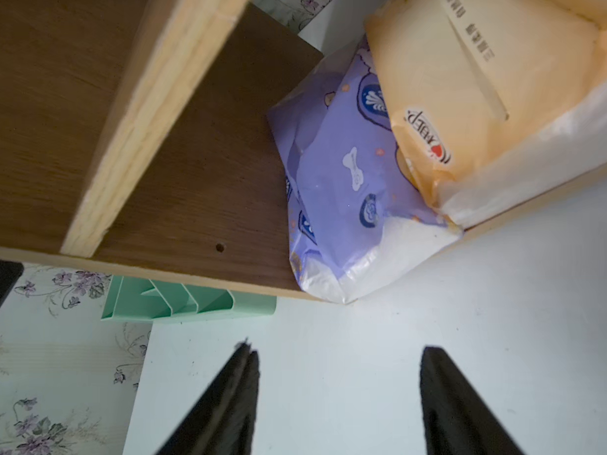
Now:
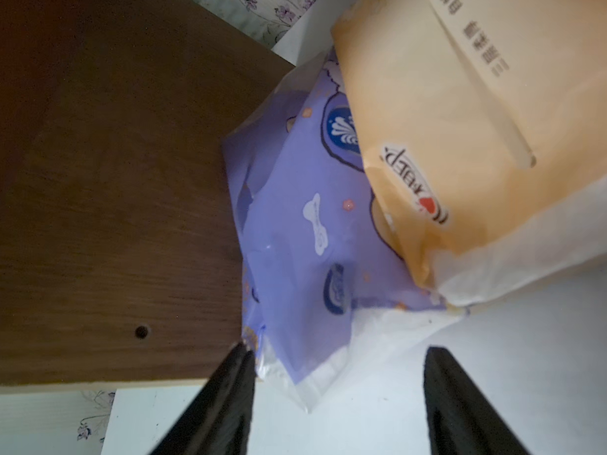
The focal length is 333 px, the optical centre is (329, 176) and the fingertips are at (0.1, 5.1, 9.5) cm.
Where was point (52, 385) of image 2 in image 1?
[168, 273]
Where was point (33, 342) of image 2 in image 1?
[155, 243]
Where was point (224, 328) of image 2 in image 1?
[275, 254]
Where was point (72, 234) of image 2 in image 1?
[170, 174]
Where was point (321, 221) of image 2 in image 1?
[357, 166]
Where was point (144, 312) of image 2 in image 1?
[220, 234]
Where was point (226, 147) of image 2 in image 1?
[272, 118]
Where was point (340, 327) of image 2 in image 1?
[373, 234]
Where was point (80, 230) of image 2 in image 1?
[175, 172]
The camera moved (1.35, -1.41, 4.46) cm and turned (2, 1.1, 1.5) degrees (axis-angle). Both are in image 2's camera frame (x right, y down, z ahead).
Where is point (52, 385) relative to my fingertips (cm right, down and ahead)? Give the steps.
In image 1: (168, 273)
Lens distortion: small
With the camera's turn undone = (168, 273) rotated by (-2, -1.1, -1.5) degrees = (161, 291)
Shift in x = 161 − 52 = 109 px
Pixels from centre = 161 − 329 = -168 px
Depth = (focal length × move right − pixels from centre × move ahead) ÷ shift = (333 × 1.35 − (-168) × 4.46) ÷ 109 = (449.55 − (-749.28)) ÷ 109 = 1198.83 ÷ 109 = 11.0 cm
Right of the camera ≈ -9.2 cm
Down from the camera ≈ 6.5 cm
From the fingertips = (right, down, depth) − fingertips = (-9.2, 6.5, 11.0) − (0.1, 5.1, 9.5) = (-9.3, 1.4, 1.5) cm
Between the fingers? no
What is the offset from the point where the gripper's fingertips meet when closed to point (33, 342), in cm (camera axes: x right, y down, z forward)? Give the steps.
In image 1: (155, 243)
Lens distortion: small
With the camera's turn undone = (155, 243) rotated by (-2, -1.1, -1.5) degrees = (147, 261)
Shift in x = 147 − 33 = 114 px
Pixels from centre = 147 − 329 = -182 px
Depth = (focal length × move right − pixels from centre × move ahead) ÷ shift = (333 × 1.35 − (-182) × 4.46) ÷ 114 = (449.55 − (-811.72)) ÷ 114 = 1261.27 ÷ 114 = 11.1 cm
Right of the camera ≈ -9.9 cm
Down from the camera ≈ 5.2 cm
From the fingertips = (right, down, depth) − fingertips = (-9.9, 5.2, 11.1) − (0.1, 5.1, 9.5) = (-10.0, 0.1, 1.6) cm
Between the fingers? no
